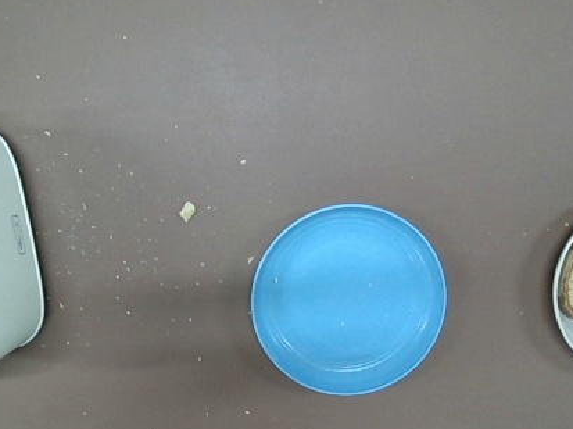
For a two-finger grasp, how wide is the blue plate in cm? Leave out the unit. Answer: 19.9
Report the depth value at the blue plate. In cm, please. Leave out the unit. Answer: 56.3
